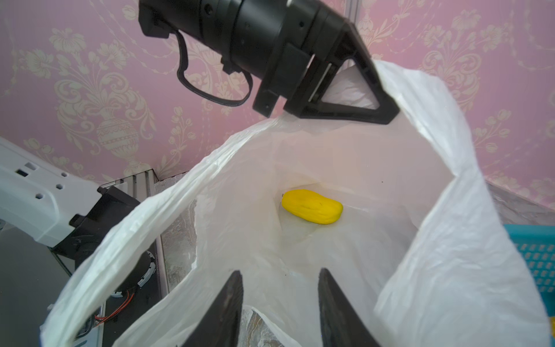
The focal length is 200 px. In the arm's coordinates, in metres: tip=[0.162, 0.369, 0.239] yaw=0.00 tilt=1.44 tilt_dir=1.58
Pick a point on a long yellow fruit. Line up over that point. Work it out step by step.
Long yellow fruit: at (311, 206)
Going straight down, the gripper lands: below the picture
Error right in the picture ≈ 0.059 m
Error up in the picture ≈ 0.228 m
Picture right, in the arm's axes = (cos(yaw), sin(yaw)) = (cos(0.00), sin(0.00)) = (1.000, 0.000)
Picture up, in the arm's axes = (-sin(yaw), cos(yaw)) = (0.000, 1.000)
Move = error right × picture right + error up × picture up = 0.059 × (1.000, 0.000) + 0.228 × (0.000, 1.000) = (0.059, 0.228) m
New position = tip + move = (0.162, 0.369) + (0.059, 0.228) = (0.221, 0.597) m
Length of the move = √(0.059² + 0.228²) = 0.236 m
Lined up before moving (within 0.02 m)? 0.236 ≥ 0.02, so no
